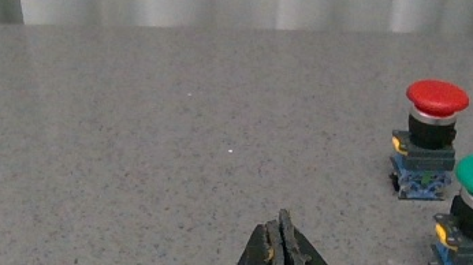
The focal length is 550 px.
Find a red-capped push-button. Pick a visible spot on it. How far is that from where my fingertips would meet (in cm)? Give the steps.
Where the fingertips would meet: at (272, 219), depth: about 10.2 cm
Red-capped push-button: at (434, 97), depth: about 34.2 cm
Forward = object depth - fingertip depth = 34.2 - 10.2 = 24.0 cm
Right of the fingertips: about 12.6 cm
Down from the fingertips: about -3.3 cm
Straight-line distance = sqrt(forward^2 + right^2 + down^2) = sqrt(24.0^2 + 12.6^2 + (-3.3)^2) = 27.3 cm
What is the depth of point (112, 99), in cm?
50.4
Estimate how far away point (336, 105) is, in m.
0.50
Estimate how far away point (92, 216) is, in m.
0.35
